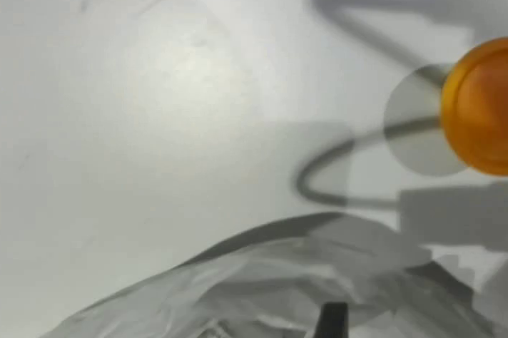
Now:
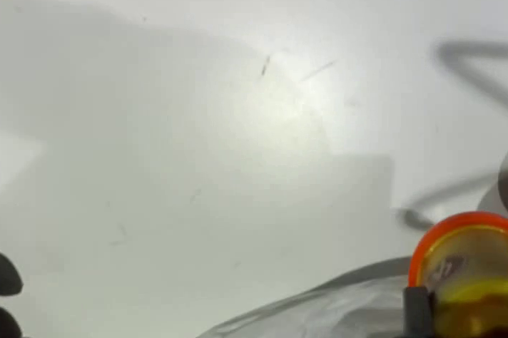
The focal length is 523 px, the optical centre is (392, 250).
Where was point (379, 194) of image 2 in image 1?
[249, 151]
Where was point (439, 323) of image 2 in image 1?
moved
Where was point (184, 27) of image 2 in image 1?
out of view
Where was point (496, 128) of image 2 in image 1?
[374, 66]
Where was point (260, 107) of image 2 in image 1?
[87, 52]
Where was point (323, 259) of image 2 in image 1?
[193, 232]
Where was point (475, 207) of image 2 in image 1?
[361, 159]
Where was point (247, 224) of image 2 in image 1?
[95, 198]
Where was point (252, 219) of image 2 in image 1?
[100, 191]
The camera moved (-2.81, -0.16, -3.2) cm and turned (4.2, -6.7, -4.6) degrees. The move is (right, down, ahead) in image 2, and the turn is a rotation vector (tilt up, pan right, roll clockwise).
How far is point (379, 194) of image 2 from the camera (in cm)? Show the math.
Same point in image 1: (249, 151)
Lens distortion: small
With the camera's turn undone = (249, 151) rotated by (-4.2, 6.7, 4.6) degrees = (321, 184)
Disparity in x = 321 - 379 = -58 px
Pixels from centre = 321 - 392 = -71 px
Depth = (focal length * move right - pixels from centre * move ahead) / disparity = (523 * (-2.81) - (-71) * (-3.2)) / (-58) = (-1469.63 - 227.2) / (-58) = -1696.83 / (-58) = 29.3 cm
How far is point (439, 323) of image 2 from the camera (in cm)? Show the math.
Same point in image 1: it moved, so can't triangulate
Estimated depth ~ 15.4 cm
